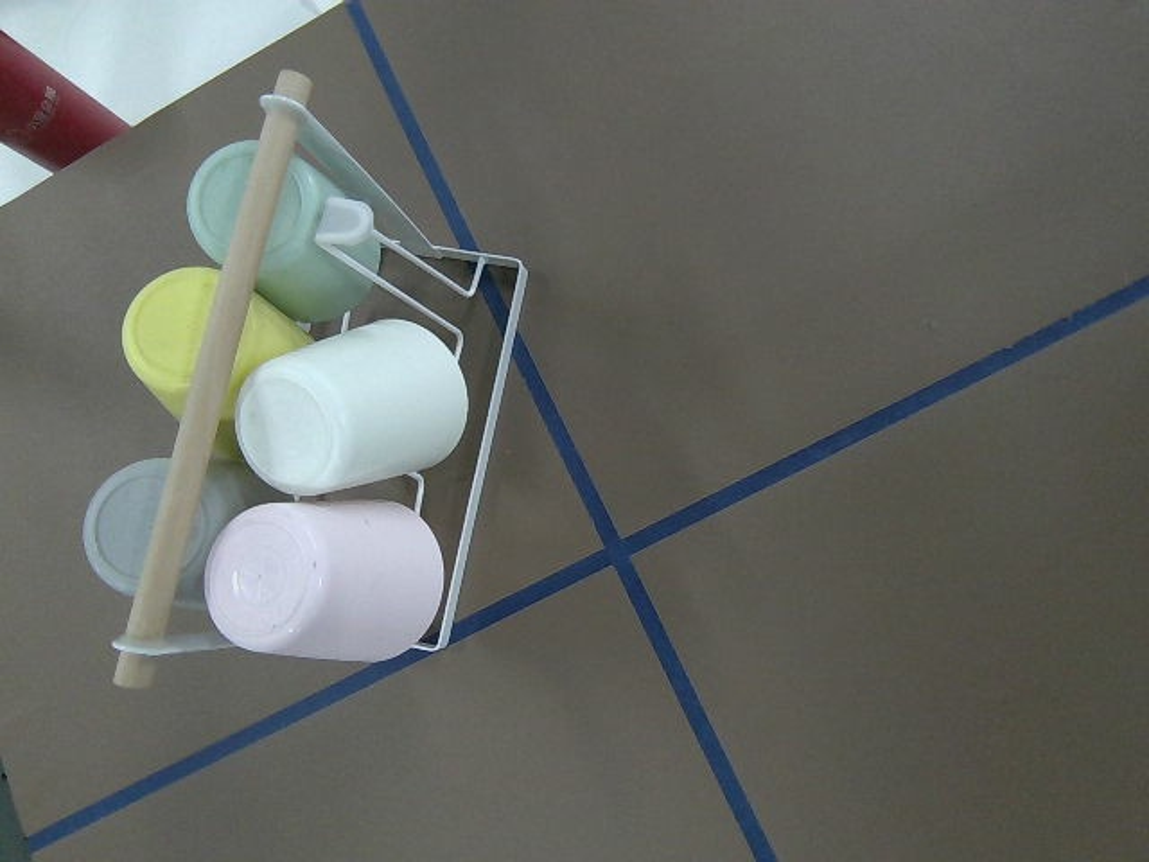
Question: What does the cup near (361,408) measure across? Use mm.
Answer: About 63 mm.

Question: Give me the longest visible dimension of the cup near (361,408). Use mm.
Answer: About 100 mm.

